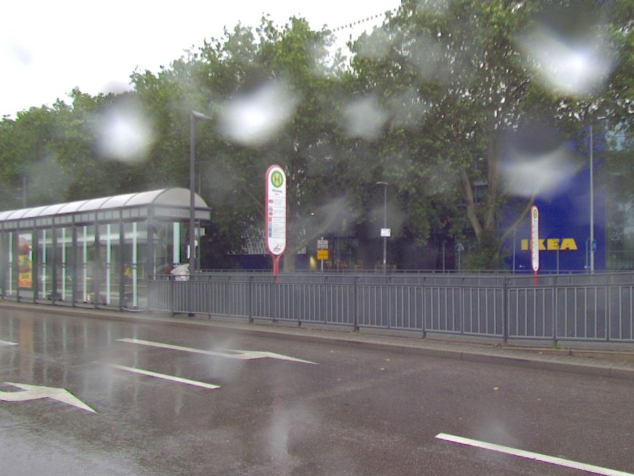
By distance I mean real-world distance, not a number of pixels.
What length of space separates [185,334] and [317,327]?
265cm

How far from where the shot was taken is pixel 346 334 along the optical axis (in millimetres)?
10289

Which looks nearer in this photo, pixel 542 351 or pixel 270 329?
pixel 542 351

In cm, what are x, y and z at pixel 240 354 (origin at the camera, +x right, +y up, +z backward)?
(-155, -233, -1254)

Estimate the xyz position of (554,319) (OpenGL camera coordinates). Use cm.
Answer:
(318, -106, -786)

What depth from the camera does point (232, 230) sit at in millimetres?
50988

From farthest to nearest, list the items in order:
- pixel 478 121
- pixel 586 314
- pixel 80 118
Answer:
pixel 80 118 → pixel 478 121 → pixel 586 314

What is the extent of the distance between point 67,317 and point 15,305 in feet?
18.3

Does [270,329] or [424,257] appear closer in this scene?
[270,329]

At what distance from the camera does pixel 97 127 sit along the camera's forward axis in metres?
54.9

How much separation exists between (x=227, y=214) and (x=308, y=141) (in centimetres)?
1152

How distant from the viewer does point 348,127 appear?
38.7 meters

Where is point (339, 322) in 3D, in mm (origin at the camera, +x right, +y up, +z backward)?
(405, -1441, -10584)

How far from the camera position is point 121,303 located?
16127 millimetres

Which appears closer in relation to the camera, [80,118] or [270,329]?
[270,329]

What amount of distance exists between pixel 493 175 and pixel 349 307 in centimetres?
2724

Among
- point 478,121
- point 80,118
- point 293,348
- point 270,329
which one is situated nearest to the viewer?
point 293,348

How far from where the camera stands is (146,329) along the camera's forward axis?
532 inches

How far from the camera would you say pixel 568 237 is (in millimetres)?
56727

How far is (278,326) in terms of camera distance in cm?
1181

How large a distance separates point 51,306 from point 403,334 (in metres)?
13.2

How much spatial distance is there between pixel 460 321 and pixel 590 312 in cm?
195

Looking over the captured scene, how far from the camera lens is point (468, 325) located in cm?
878
